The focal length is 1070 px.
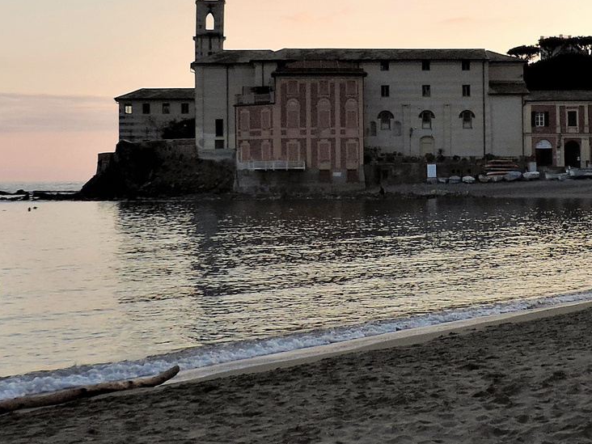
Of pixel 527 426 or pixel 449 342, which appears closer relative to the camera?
pixel 527 426

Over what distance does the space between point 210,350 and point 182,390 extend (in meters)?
3.77

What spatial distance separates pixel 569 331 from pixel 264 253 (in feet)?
65.1

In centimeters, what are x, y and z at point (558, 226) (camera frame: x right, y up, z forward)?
(989, -17, 3968)

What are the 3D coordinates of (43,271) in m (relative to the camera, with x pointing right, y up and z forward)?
(-6.75, -1.29, 30.47)

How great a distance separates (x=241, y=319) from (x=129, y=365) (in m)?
4.55

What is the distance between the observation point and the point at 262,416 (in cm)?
904

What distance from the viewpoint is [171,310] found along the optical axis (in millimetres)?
19863

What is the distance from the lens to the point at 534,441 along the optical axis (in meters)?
7.14

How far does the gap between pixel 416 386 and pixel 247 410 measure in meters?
1.54

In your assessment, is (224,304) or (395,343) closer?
(395,343)

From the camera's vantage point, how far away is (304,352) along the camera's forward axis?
550 inches

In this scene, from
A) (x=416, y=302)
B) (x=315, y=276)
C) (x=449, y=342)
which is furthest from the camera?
(x=315, y=276)

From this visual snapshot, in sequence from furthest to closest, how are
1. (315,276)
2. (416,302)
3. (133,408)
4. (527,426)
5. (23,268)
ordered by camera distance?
(23,268), (315,276), (416,302), (133,408), (527,426)

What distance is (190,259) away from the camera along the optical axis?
31223 millimetres

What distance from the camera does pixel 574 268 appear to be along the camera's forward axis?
24.0 meters

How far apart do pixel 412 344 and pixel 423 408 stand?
4473 mm

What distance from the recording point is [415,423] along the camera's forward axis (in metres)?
8.13

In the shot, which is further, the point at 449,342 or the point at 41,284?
the point at 41,284

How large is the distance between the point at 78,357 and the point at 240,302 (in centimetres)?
562

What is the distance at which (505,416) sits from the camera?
8.00 meters

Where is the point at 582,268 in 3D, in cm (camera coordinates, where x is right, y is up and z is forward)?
(650, -105, 2386)

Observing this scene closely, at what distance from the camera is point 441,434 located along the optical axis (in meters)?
7.64
